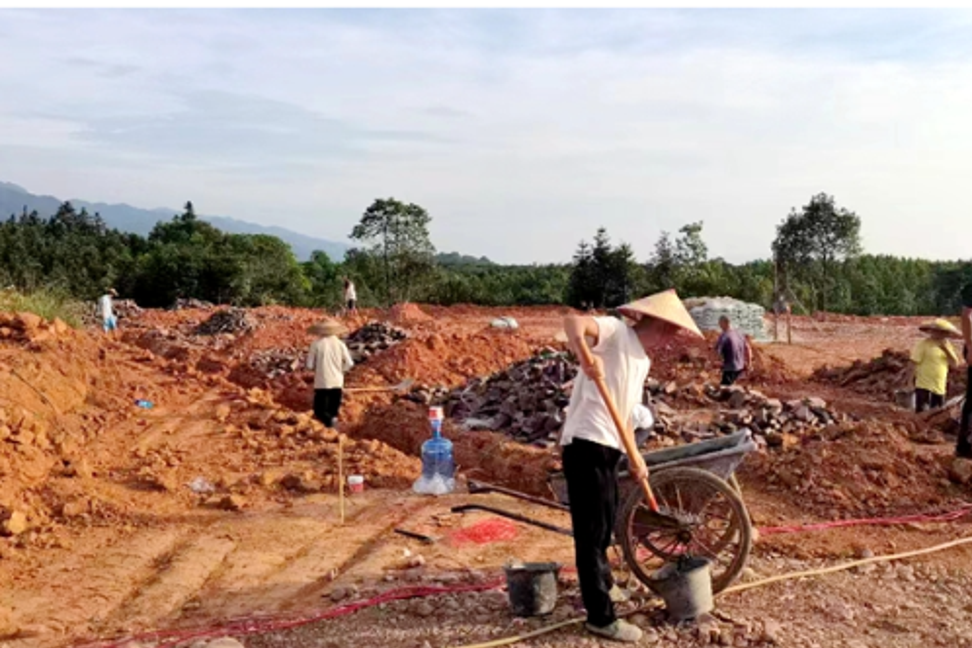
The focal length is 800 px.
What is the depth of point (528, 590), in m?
3.98
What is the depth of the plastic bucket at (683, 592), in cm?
386.5
